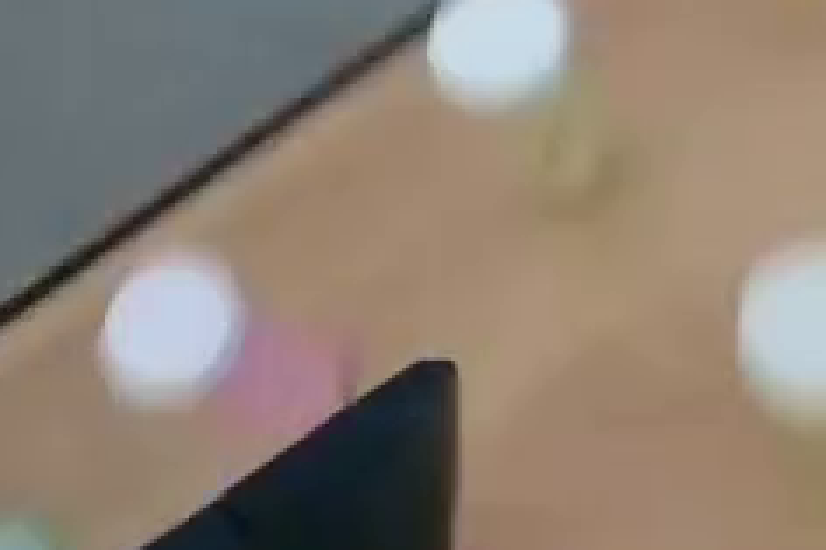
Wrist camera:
How wide is the white cap @ column 176, row 317, so I know how far to open the claw? Tell me briefly.
My estimate is 1.1 inches.
